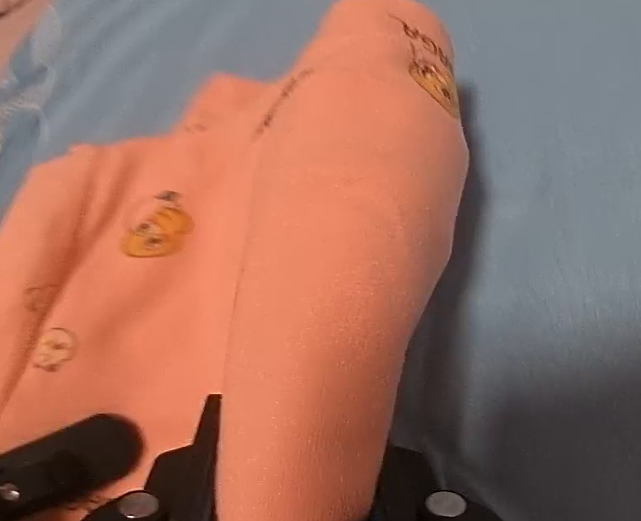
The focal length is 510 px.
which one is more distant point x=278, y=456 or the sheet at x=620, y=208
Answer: Comparing how far point x=278, y=456 and the sheet at x=620, y=208 are from the camera, the farther is the sheet at x=620, y=208.
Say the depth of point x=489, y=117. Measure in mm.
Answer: The z-distance from the camera to point x=489, y=117 is 161 millimetres.
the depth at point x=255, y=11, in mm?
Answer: Point x=255, y=11 sits 265 millimetres from the camera.
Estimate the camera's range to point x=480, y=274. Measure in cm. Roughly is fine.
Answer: In this image, the depth of point x=480, y=274 is roughly 14 centimetres.
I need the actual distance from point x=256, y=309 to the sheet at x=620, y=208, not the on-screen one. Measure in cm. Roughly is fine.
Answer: The sheet at x=620, y=208 lies at a distance from point x=256, y=309 of about 11 centimetres.
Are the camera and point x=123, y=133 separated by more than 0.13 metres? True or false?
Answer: true
